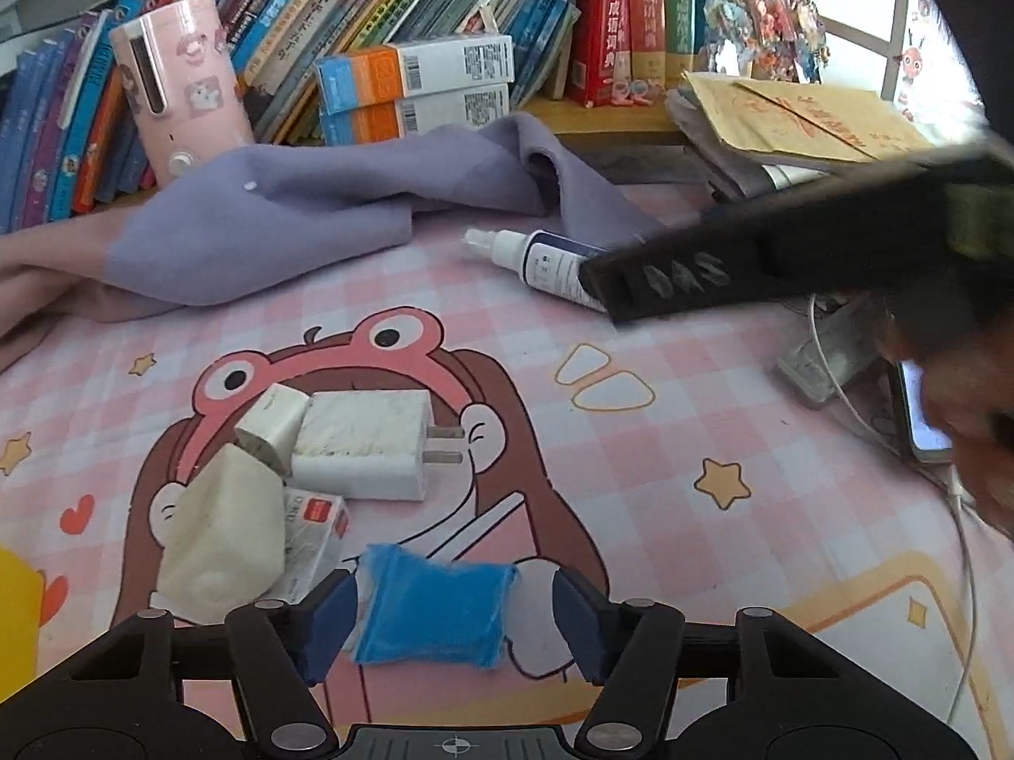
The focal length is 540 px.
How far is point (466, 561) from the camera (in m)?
0.201
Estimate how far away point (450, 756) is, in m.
0.057
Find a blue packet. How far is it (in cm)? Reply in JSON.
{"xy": [430, 614], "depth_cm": 18.2}
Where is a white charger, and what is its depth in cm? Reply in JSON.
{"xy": [363, 446], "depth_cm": 20.5}
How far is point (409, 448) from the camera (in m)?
0.203
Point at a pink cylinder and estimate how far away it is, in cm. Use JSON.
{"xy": [182, 81], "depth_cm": 27.0}
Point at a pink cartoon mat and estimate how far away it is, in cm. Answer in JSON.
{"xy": [673, 421], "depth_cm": 23.2}
